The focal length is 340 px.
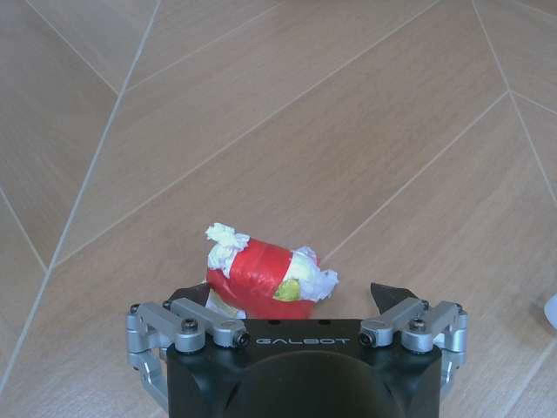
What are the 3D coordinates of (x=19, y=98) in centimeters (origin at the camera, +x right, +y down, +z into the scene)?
(-28.1, -12.5, 37.1)

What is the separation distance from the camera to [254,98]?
1.144ft

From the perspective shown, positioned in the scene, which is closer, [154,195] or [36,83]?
[154,195]

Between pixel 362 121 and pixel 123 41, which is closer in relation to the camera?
pixel 362 121

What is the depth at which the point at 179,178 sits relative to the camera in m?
0.30

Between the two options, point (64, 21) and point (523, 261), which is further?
point (64, 21)

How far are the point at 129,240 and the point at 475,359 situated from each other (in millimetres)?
264

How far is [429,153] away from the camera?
299 millimetres

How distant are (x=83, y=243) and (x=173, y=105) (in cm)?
16.4

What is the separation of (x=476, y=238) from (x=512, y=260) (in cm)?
2.8

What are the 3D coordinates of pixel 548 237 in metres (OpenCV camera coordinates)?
(0.208, 0.019, 0.253)

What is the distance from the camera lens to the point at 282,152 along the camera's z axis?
311 millimetres

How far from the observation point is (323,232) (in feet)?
0.88

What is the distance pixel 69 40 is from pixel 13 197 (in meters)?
0.24

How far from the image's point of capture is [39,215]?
29.2 cm

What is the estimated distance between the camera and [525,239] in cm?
25.3

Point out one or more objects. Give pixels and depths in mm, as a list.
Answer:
- wrapper (265,277): 195 mm

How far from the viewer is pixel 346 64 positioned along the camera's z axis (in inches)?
14.38
